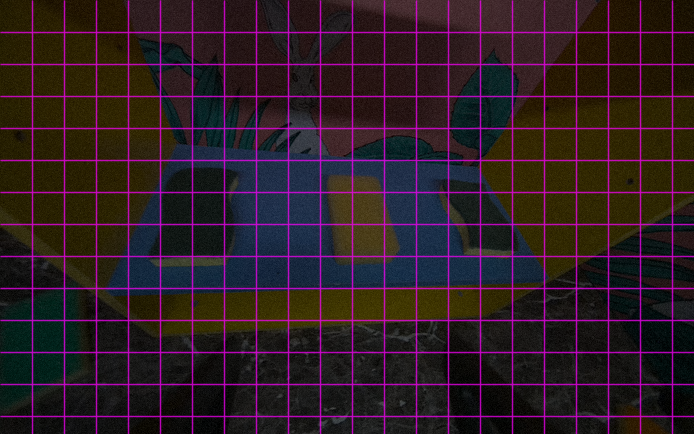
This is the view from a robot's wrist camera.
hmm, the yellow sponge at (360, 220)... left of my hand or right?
My answer: right.
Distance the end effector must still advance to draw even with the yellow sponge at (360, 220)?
18.9cm from the fingertips.
